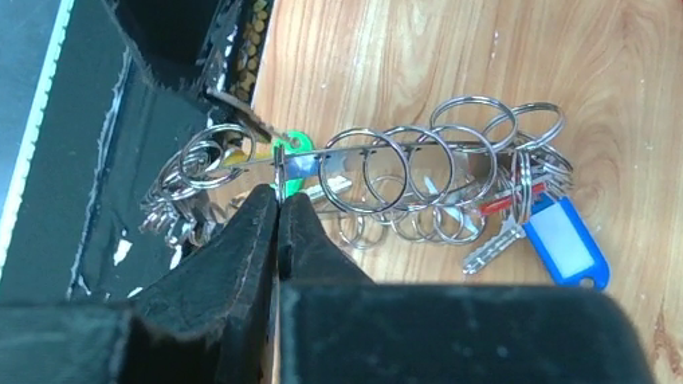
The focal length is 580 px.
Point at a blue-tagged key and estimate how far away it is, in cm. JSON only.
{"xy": [560, 238], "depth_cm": 23.7}
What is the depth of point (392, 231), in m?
0.271
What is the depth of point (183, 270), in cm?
9.4
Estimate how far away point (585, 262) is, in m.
0.232
